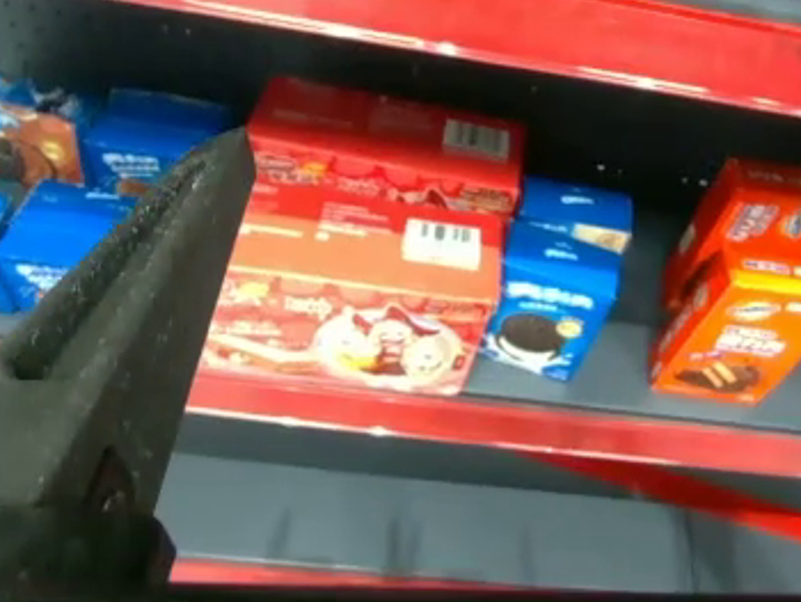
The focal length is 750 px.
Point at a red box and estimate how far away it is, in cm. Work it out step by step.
Position in the image: (362, 143)
Endpoints: (248, 126), (520, 165)
Size in the image = √((520 − 248)² + (165 − 126)²) = 275 px
Actual size ≈ 23.3 cm
Depth = focal length × actual size / size in the image = 750 × 23.3 / 275 = 63.5 cm
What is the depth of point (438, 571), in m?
0.941
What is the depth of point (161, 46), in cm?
72.6
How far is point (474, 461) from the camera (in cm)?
100.0
